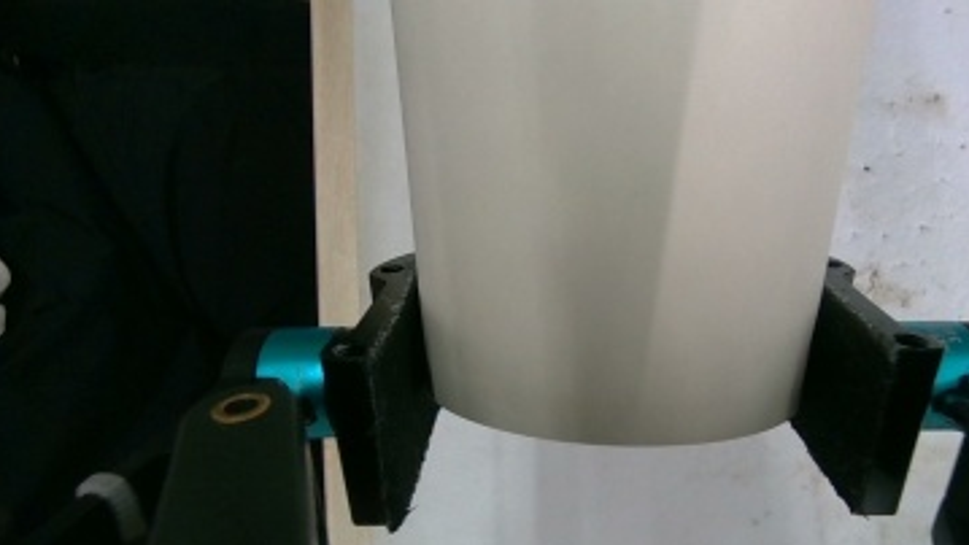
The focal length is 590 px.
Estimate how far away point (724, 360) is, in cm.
6.7
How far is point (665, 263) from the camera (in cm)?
6.2
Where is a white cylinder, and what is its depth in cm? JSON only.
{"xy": [627, 128], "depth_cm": 5.8}
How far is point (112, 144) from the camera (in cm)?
29.9
